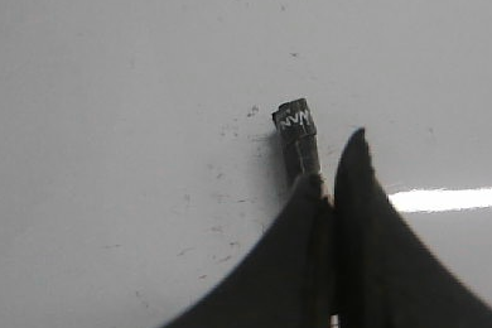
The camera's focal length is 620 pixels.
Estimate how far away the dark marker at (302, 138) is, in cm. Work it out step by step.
Actual size: about 1.8 cm
Opposite edges: (281, 144), (315, 135)
Size in the image = sqrt((315 - 281)^2 + (144 - 135)^2) = 35 px
Distance from the camera = focal length * actual size / size in the image = 620 * 1.8 / 35 = 31.9 cm
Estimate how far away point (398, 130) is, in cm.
35.0
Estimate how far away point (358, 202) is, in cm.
10.6
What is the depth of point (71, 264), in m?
0.333
